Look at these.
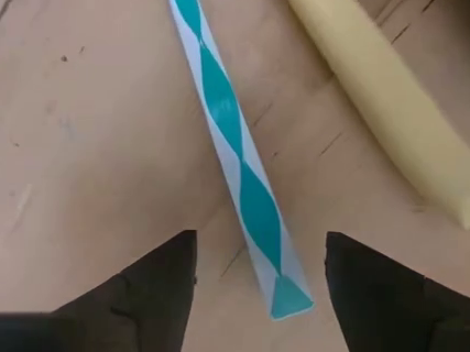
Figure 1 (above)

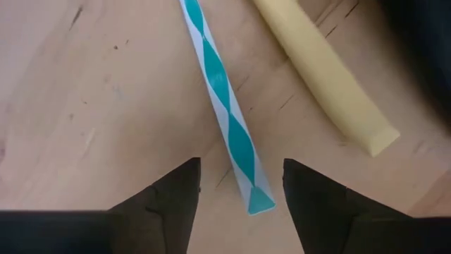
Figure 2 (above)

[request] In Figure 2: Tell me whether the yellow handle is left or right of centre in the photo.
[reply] Right.
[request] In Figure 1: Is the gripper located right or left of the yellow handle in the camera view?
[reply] Left.
